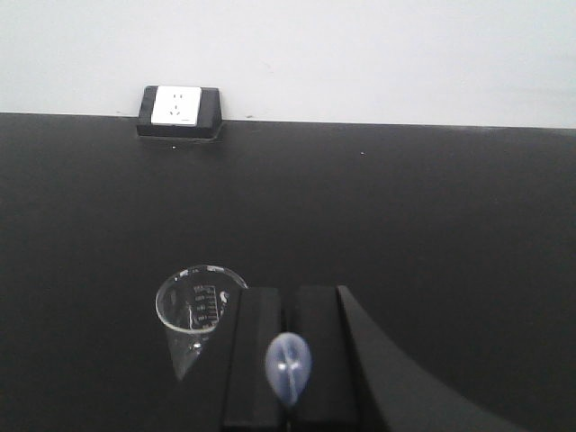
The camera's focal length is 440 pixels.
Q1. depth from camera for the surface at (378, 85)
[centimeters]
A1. 84.9 centimeters

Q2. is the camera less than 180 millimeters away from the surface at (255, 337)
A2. yes

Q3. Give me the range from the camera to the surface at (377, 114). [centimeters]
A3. 88.3 centimeters

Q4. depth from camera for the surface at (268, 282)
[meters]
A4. 0.524 meters

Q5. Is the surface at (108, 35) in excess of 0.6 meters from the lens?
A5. yes

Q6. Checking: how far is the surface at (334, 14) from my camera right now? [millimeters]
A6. 784 millimeters

